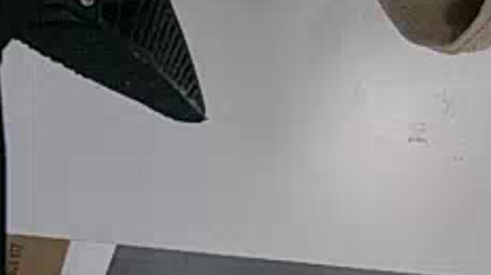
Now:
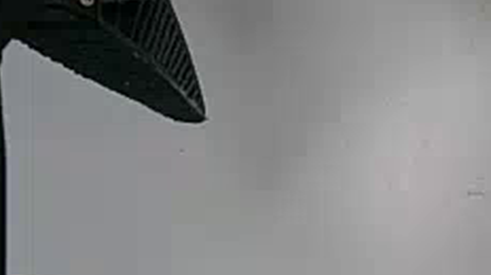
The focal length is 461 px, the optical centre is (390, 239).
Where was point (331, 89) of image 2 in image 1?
[259, 27]
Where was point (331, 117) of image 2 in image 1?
[262, 56]
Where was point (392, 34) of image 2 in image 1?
out of view
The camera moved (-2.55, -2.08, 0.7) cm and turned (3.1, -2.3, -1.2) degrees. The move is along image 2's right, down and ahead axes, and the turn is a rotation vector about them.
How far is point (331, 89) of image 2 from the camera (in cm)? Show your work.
In image 1: (259, 27)
Lens distortion: small
With the camera's turn undone = (259, 27) rotated by (-3.1, 2.3, 1.2) degrees = (286, 56)
Parallax in x = 286 − 331 = -45 px
Pixels from centre = 286 − 390 = -104 px
Depth = (focal length × move right − pixels from centre × move ahead) / parallax = (461 × (-2.55) − (-104) × 0.7) / (-45) = (-1175.55 − (-72.8)) / (-45) = -1102.75 / (-45) = 24.5 cm
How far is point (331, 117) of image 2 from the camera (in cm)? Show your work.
In image 1: (262, 56)
Lens distortion: small
With the camera's turn undone = (262, 56) rotated by (-3.1, 2.3, 1.2) degrees = (287, 84)
Parallax in x = 287 − 331 = -44 px
Pixels from centre = 287 − 390 = -103 px
Depth = (focal length × move right − pixels from centre × move ahead) / parallax = (461 × (-2.55) − (-103) × 0.7) / (-44) = (-1175.55 − (-72.1)) / (-44) = -1103.45 / (-44) = 25.1 cm
